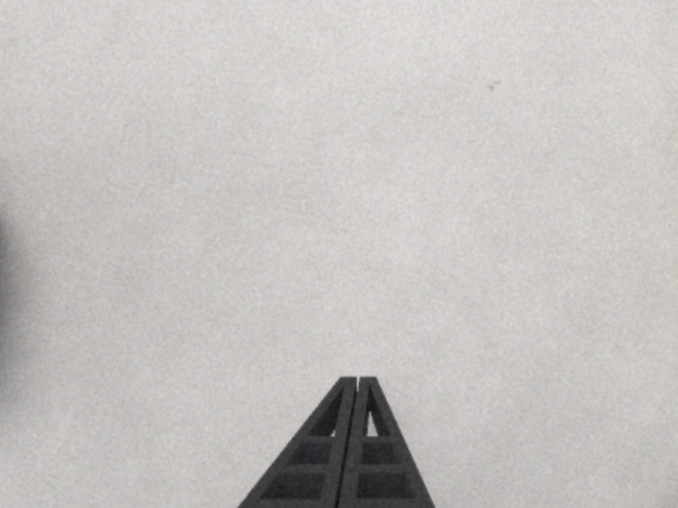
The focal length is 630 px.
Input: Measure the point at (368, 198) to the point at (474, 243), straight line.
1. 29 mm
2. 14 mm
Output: 1. 29 mm
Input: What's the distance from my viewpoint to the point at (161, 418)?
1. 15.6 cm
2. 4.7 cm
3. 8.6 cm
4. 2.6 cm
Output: 1. 15.6 cm
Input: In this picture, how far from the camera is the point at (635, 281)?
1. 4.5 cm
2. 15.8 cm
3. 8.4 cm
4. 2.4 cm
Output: 2. 15.8 cm
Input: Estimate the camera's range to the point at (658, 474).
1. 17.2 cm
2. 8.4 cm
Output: 1. 17.2 cm
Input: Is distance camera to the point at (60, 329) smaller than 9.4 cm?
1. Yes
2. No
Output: 2. No
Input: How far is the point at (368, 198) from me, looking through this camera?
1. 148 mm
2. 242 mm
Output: 1. 148 mm
